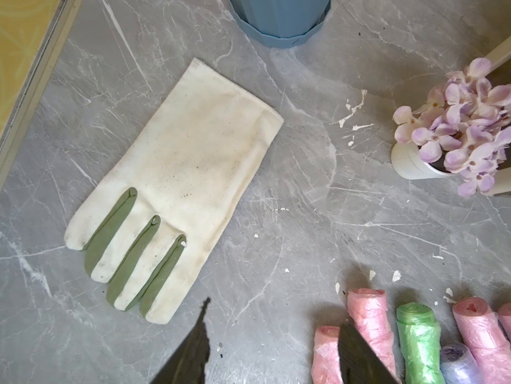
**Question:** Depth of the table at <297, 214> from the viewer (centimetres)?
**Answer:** Somewhere near 28.4 centimetres.

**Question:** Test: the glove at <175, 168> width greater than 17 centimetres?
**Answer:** No.

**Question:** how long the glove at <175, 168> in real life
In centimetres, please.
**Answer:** Looks like 25.1 centimetres.

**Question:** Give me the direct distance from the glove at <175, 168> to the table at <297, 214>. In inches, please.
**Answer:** My estimate is 5.7 inches.

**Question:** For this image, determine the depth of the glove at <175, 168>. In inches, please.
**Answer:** Somewhere near 10.6 inches.

